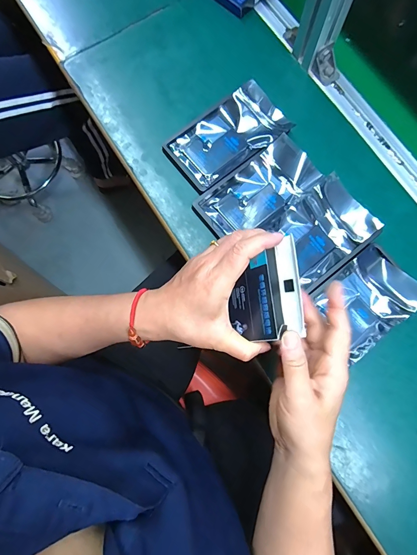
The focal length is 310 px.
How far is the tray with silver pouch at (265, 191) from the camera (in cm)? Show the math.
Opposite edges: (211, 230), (308, 157)
Physical span ≈ 16.0 cm
Span in pixels = √((308 - 211)² + (230 - 157)²) = 121 px
Distance = focal length × physical span / span in pixels = 310 × 16.0 / 121 = 41.0 cm
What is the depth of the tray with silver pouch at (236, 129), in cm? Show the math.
Opposite edges: (182, 172), (272, 103)
Physical span ≈ 15.7 cm
Span in pixels = √((272 - 182)² + (172 - 103)²) = 113 px
Distance = focal length × physical span / span in pixels = 310 × 15.7 / 113 = 43.1 cm
